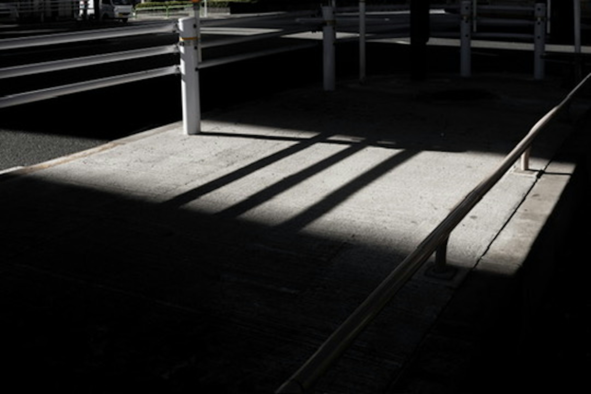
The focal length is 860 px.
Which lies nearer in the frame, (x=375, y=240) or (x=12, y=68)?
(x=375, y=240)

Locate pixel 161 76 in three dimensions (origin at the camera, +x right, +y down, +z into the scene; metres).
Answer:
(-2.14, -1.93, 13.87)

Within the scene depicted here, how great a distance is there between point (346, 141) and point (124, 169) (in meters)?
2.36

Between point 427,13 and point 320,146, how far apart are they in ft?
19.0

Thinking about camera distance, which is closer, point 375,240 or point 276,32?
point 375,240

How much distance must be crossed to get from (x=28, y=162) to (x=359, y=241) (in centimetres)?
378

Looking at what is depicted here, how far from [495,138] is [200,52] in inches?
132

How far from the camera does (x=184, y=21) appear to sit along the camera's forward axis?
29.5 feet

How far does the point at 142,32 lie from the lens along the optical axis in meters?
9.02

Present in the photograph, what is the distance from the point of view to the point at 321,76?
14570mm

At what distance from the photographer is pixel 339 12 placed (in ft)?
47.2

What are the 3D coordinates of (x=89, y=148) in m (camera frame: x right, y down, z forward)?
(-2.04, -0.48, 8.55)

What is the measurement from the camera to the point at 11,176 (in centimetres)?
727

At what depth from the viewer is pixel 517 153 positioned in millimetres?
5758

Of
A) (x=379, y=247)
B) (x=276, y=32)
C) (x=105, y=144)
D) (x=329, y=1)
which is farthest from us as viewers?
(x=329, y=1)

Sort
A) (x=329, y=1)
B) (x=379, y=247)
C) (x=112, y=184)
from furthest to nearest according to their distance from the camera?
(x=329, y=1)
(x=112, y=184)
(x=379, y=247)

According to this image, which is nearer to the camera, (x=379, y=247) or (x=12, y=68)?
(x=379, y=247)

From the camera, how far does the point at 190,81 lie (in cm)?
910

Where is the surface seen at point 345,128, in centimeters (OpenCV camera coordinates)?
(55, -75, 945)

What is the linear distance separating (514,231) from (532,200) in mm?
824

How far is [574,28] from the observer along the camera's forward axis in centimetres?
1369

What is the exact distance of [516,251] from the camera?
209 inches

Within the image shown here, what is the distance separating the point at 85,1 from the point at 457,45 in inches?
935
